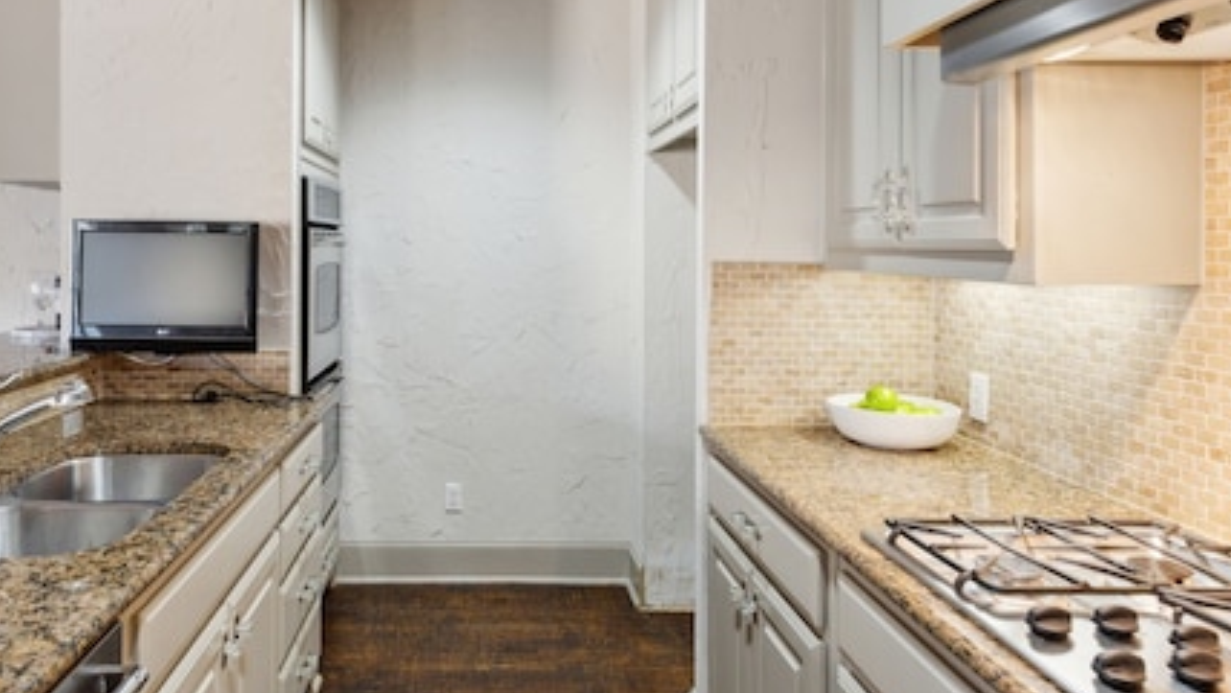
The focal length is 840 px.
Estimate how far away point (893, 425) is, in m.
1.980
